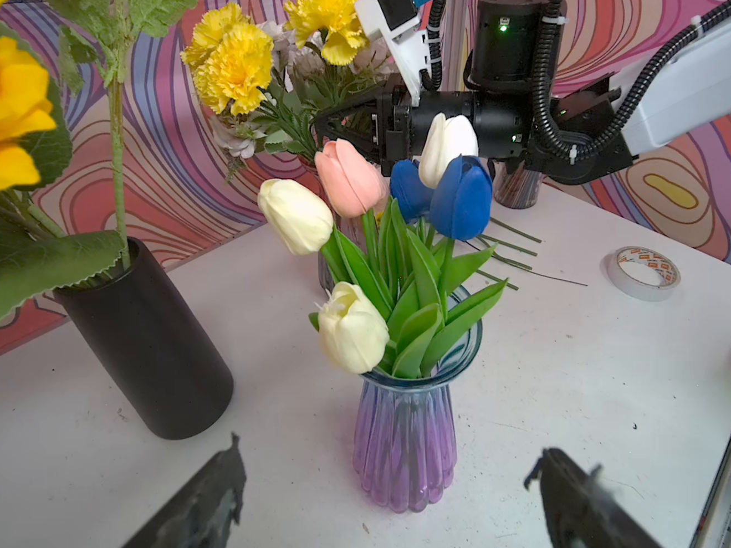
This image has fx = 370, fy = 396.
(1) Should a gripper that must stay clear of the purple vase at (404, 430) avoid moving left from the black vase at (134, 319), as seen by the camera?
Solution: no
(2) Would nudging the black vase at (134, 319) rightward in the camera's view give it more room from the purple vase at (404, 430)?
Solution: no
